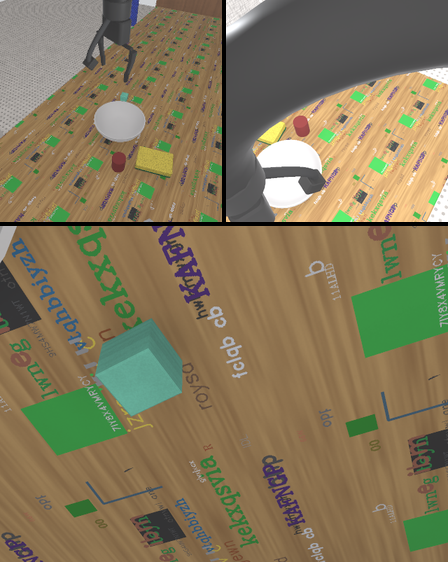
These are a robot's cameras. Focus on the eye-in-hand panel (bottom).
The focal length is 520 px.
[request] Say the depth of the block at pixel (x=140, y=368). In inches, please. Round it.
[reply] Roughly 8 inches.
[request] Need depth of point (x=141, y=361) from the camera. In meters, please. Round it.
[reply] The camera is 0.19 meters from point (x=141, y=361).
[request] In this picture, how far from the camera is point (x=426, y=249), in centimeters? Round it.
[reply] Depth: 20 centimeters.
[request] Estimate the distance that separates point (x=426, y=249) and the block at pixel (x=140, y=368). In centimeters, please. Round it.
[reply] It's about 12 centimeters.
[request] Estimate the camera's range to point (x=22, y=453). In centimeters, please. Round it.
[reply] It's about 25 centimeters away.
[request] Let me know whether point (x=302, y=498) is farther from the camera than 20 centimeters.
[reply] Yes
